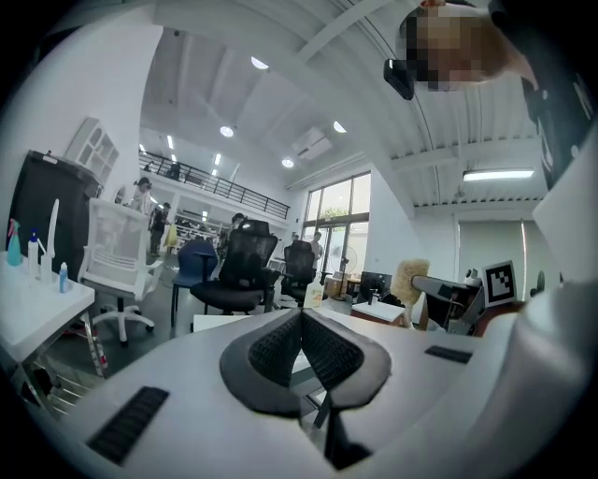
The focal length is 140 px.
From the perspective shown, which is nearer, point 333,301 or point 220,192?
point 333,301

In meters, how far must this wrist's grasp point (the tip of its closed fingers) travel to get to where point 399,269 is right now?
0.256

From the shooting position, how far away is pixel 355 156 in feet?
13.320

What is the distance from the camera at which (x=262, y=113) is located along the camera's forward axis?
3.662 meters

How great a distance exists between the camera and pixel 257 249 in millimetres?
1379

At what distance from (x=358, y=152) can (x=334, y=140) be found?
3.316 feet

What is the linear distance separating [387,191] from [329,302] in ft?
11.064

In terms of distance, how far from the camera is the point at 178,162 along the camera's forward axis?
4241mm

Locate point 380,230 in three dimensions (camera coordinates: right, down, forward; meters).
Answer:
(2.217, -0.164, 3.548)

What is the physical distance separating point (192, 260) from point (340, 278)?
3.514 m

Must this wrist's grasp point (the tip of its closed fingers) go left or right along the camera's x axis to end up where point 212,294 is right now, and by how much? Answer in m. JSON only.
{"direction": "left", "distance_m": 0.596}

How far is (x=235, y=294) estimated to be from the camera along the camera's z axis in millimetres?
962

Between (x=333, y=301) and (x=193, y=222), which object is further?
(x=193, y=222)

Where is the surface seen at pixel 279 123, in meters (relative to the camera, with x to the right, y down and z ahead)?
(-0.652, -3.808, 4.035)

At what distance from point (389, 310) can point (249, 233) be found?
1648 millimetres

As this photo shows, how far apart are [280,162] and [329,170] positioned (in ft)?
7.470

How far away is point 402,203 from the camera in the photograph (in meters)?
2.519

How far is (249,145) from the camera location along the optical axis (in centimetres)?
519.6

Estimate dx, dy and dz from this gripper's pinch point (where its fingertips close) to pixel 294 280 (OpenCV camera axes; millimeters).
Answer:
(-70, 570, 1864)

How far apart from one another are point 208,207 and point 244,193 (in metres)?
1.597

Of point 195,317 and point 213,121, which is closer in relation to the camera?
point 195,317

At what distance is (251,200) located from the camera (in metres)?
5.964

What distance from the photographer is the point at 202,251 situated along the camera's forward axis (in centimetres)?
136.9

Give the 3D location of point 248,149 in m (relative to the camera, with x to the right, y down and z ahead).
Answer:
(-2.182, -3.741, 5.321)

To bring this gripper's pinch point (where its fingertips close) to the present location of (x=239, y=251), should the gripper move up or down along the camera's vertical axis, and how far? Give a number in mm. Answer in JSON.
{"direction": "down", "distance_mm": 91}

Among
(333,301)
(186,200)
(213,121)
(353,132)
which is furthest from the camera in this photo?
(186,200)

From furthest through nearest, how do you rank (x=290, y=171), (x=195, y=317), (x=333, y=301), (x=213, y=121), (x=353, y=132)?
1. (x=290, y=171)
2. (x=213, y=121)
3. (x=333, y=301)
4. (x=353, y=132)
5. (x=195, y=317)
